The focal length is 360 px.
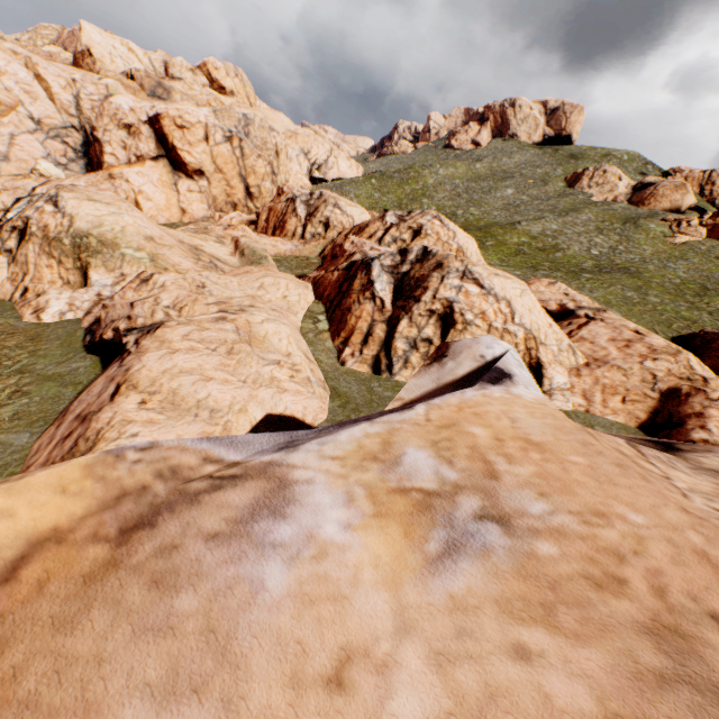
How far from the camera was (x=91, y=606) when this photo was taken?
7.76ft

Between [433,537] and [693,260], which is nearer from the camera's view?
[433,537]

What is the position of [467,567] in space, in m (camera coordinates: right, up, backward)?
(0.80, -1.53, -2.64)

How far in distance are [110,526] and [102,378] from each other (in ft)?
40.9

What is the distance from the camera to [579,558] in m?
2.79

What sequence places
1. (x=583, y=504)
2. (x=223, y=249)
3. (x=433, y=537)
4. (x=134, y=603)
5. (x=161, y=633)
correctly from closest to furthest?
(x=161, y=633) → (x=134, y=603) → (x=433, y=537) → (x=583, y=504) → (x=223, y=249)

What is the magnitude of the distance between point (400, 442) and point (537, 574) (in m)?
1.81

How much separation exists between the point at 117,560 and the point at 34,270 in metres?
26.8

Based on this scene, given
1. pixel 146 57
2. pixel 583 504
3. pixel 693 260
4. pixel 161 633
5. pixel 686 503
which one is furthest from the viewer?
pixel 146 57

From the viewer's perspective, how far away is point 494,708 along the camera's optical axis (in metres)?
2.02

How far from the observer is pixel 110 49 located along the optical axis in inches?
2404

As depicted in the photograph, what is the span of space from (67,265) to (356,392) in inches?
760

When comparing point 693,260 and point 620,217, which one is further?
point 620,217

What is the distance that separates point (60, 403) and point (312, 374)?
9.77 meters

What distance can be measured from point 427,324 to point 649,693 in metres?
16.8

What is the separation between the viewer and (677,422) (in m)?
15.1

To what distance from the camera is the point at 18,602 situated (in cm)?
238

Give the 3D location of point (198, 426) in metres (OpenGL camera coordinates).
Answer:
(-4.99, -2.07, -11.12)

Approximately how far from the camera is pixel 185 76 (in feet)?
222

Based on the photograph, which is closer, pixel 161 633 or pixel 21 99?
pixel 161 633

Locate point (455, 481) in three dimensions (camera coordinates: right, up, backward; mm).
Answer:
(945, -1199, -3535)

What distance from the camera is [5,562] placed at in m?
2.45

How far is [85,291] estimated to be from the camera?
20.5 meters
